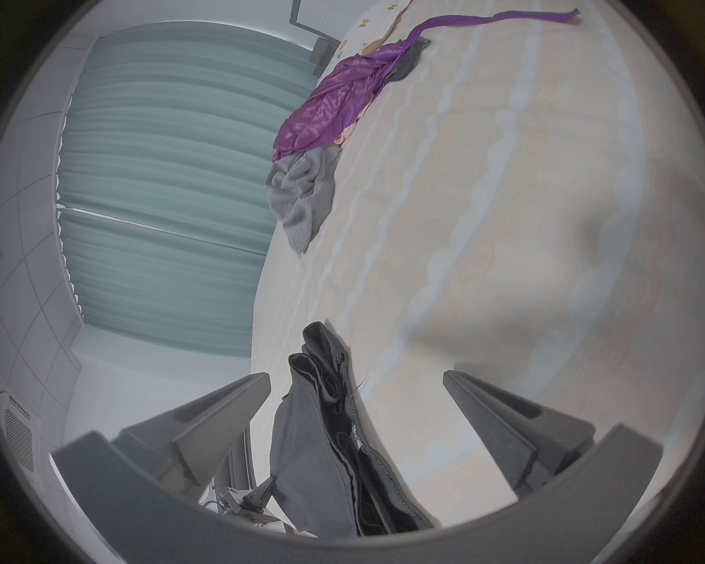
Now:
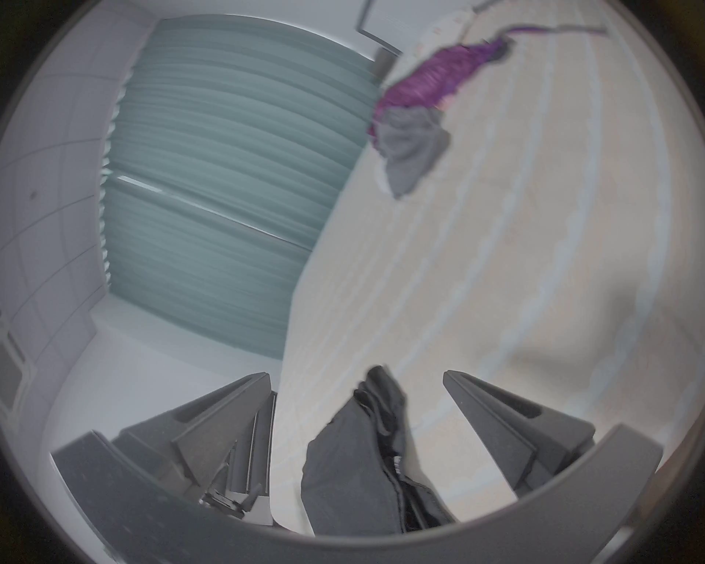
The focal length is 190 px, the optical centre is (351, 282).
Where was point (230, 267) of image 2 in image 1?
[192, 281]
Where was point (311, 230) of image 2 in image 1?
[261, 234]
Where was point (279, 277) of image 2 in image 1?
[241, 283]
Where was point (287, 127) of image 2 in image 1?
[225, 134]
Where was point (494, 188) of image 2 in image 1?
[337, 299]
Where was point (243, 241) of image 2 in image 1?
[200, 254]
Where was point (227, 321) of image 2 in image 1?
[199, 331]
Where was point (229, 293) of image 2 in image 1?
[196, 305]
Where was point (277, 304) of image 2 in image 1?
[244, 309]
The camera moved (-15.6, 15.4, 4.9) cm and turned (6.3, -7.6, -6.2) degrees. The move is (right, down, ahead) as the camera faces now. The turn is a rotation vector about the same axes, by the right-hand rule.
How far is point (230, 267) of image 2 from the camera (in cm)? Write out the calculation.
Same point in image 1: (192, 281)
Lens distortion: too large to triangulate
Depth by eye ≈ 165.9 cm
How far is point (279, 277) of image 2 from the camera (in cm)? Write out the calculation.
Same point in image 1: (241, 283)
Lens distortion: too large to triangulate
Depth by eye ≈ 179.4 cm
